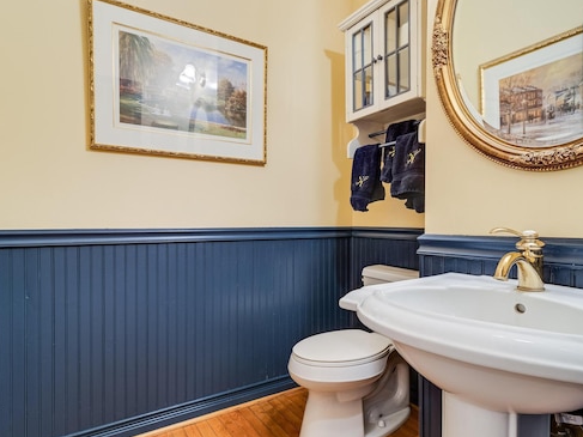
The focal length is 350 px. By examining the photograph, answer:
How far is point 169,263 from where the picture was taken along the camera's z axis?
5.34 ft

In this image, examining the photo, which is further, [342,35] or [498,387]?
[342,35]

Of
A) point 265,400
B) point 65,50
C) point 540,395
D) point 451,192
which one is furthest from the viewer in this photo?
point 265,400

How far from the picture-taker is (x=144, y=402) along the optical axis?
5.13ft

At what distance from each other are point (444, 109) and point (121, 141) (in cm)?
127

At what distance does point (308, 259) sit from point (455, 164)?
107cm

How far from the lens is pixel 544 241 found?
868mm

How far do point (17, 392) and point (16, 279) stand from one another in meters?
0.42

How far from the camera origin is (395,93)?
1.56m

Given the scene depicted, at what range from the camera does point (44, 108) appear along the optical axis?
139 cm

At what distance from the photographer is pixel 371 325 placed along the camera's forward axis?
699 mm

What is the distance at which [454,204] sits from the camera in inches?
43.5

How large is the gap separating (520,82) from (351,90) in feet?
3.08

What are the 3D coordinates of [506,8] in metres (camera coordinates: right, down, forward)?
(0.63, -0.61, 1.00)

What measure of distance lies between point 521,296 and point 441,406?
1.68ft

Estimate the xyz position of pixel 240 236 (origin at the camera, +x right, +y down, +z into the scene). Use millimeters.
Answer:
(-254, 92, 1794)

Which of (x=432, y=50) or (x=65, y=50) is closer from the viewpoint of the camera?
(x=432, y=50)

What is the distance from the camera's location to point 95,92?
146 cm

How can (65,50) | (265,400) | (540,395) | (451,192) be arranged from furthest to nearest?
(265,400) → (65,50) → (451,192) → (540,395)

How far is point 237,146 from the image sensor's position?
1.78m

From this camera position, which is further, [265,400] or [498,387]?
[265,400]

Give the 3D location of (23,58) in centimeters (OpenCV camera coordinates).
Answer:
(-97, -58, 136)

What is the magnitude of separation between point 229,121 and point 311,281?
968 millimetres
